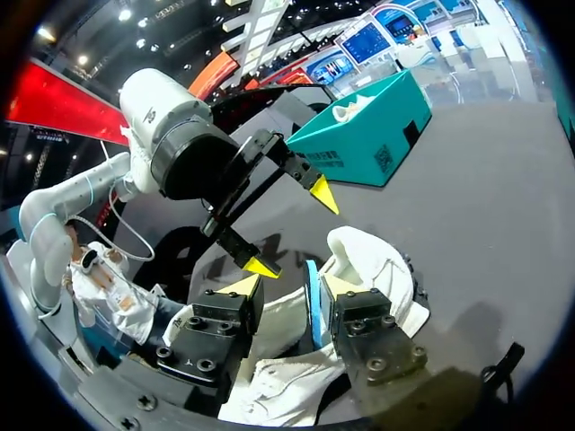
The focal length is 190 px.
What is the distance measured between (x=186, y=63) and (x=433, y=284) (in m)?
6.286

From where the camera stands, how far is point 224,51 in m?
3.793

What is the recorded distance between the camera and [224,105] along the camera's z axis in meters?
2.178

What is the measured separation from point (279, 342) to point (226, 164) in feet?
0.644

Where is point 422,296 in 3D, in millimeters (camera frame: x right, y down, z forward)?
(135, 93, 147)

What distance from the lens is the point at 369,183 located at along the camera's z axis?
1.169 ft

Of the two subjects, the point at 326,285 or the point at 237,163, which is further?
the point at 237,163

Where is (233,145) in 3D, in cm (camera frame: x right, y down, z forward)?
(-5.5, -5.8, 16.8)

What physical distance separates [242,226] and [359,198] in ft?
1.714

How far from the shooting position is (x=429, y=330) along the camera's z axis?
0.114m

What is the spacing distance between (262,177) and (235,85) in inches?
164.48

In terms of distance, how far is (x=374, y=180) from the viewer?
334mm

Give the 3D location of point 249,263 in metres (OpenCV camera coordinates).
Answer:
(-0.045, 0.060, 0.192)

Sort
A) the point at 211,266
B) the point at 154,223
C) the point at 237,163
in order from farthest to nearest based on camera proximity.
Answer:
the point at 154,223
the point at 211,266
the point at 237,163

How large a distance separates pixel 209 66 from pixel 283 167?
19.375 feet

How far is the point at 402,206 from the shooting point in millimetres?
261

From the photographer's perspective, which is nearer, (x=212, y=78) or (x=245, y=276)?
(x=245, y=276)

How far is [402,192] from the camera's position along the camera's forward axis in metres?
0.281

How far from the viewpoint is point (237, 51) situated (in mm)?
4151

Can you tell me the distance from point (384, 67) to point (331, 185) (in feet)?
20.748

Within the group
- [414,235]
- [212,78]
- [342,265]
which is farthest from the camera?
[212,78]

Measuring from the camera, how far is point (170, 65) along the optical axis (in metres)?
3.464

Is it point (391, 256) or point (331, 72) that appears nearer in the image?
point (391, 256)
